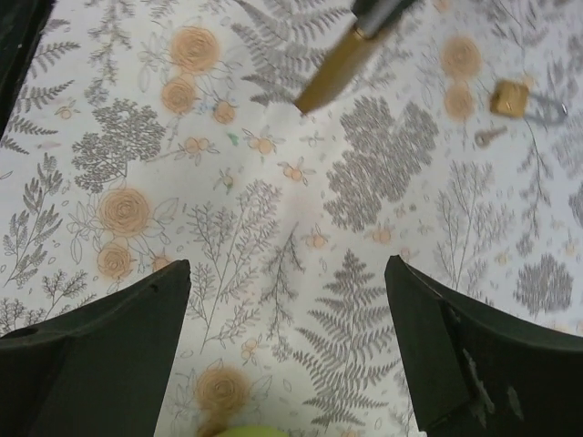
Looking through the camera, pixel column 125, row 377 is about 9.2 cm away.
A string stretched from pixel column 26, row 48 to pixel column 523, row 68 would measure 43.3 cm.
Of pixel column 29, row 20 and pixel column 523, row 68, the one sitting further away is pixel column 523, row 68.
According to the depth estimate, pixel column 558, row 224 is 34.0 cm from the camera.
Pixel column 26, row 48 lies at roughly 28.4 cm from the camera.
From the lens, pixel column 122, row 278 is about 29.3 cm away.
